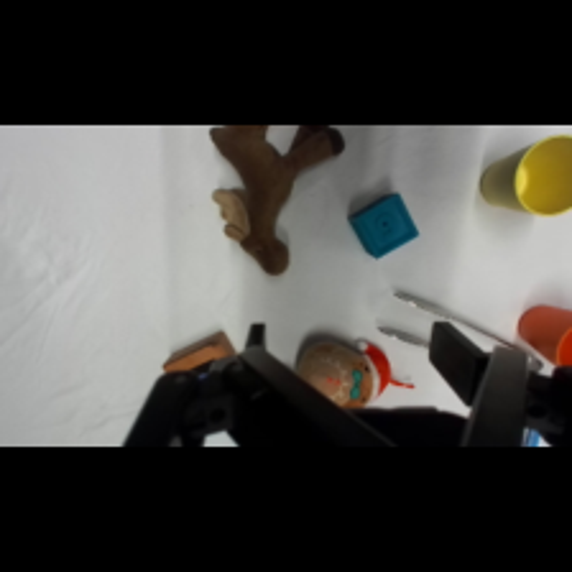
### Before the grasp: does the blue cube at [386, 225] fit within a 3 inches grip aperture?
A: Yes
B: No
A

